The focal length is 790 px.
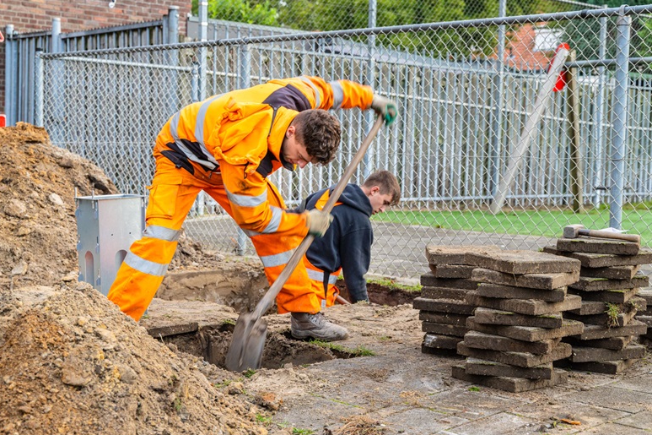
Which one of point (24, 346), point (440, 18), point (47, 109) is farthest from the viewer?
point (440, 18)

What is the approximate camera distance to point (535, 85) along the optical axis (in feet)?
38.8

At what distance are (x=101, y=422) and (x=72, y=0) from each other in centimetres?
1414

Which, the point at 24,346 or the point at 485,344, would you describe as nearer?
the point at 24,346

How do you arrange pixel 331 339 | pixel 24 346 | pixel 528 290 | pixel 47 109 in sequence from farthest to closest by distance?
1. pixel 47 109
2. pixel 331 339
3. pixel 528 290
4. pixel 24 346

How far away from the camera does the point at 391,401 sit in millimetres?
3865

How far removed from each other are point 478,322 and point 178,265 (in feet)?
13.4

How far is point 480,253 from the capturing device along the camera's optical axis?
179 inches

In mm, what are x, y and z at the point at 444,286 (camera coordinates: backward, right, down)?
(-4896, 729, 427)

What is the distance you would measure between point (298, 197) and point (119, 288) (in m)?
5.63

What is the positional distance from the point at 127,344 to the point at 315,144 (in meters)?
1.42

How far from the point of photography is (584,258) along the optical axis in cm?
458

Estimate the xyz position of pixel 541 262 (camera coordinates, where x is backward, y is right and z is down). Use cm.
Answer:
(-421, 115, 24)

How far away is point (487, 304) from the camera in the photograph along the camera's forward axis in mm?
4350

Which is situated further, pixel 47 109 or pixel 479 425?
pixel 47 109

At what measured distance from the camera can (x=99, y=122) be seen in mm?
10541

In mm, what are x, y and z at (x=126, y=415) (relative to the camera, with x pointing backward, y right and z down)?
(-3058, -768, 761)

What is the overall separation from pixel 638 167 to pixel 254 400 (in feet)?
38.2

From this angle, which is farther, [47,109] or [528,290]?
[47,109]

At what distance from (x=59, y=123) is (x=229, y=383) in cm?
747

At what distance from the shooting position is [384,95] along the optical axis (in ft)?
32.6

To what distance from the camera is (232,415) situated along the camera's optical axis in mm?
3473

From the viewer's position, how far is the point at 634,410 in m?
3.78
